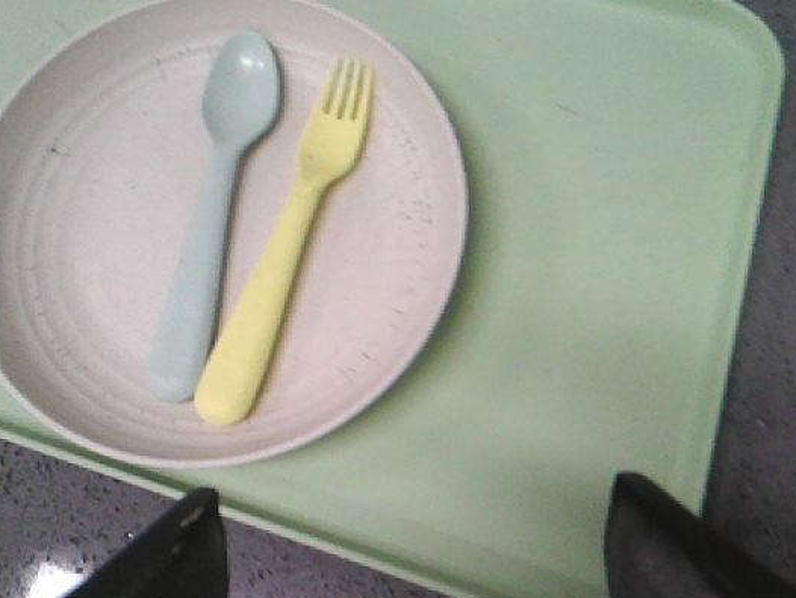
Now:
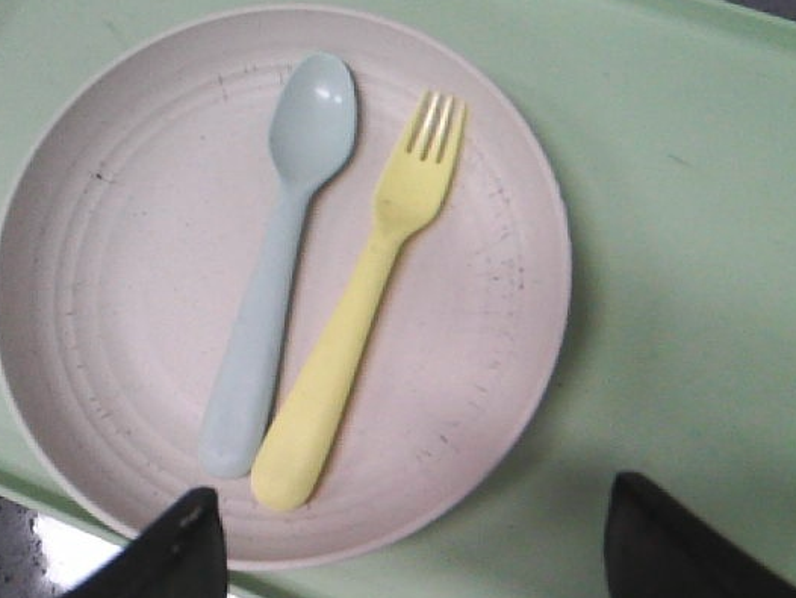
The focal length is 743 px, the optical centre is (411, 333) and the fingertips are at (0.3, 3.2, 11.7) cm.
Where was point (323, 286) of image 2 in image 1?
[254, 232]
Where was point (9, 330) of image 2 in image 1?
out of view
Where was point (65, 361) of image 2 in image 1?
[28, 309]
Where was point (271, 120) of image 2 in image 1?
[203, 91]
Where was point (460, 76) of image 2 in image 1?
[368, 44]
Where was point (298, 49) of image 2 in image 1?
[226, 30]
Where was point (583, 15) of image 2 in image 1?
out of view
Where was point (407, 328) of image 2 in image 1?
[331, 264]
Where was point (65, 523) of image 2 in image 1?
[35, 450]
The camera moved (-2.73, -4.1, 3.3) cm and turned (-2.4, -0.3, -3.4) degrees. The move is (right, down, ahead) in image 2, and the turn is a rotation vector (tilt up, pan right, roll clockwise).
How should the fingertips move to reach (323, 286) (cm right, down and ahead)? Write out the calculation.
In image 1: (254, 232)
Lens distortion: small
Without the rotation = (254, 232) rotated by (2.4, 0.3, 3.4) degrees = (264, 191)
Parallax in y = 191 - 286 = -95 px
Pixels from centre = 191 - 333 = -142 px
Depth = (focal length * move down - pixels from centre * move ahead) / parallax = (743 * (-4.1) - (-142) * 3.3) / (-95) = (-3046.3 - (-468.6)) / (-95) = -2577.7 / (-95) = 27.1 cm
Right of the camera = (x - centre x) * depth / focal length = (323 - 411) * 27.1 / 743 = -3.2 cm
Down from the camera = (y - centre y) * depth / focal length = (286 - 333) * 27.1 / 743 = -1.7 cm
From the fingertips = (right, down, depth) - fingertips = (-3.2, -1.7, 27.1) - (0.3, 3.2, 11.7) = (-3.5, -4.9, 15.4) cm
Is that point where the fingertips would close? no
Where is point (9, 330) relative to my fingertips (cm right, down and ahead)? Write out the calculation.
In image 1: out of view, so can't triangulate
Depth: about 25.6 cm
Right of the camera: about -13.7 cm
Down from the camera: about -0.1 cm
From the fingertips = (right, down, depth) - fingertips = (-13.7, -0.1, 25.6) - (0.3, 3.2, 11.7) = (-14.0, -3.3, 13.9) cm
Is that point where the fingertips would close? no
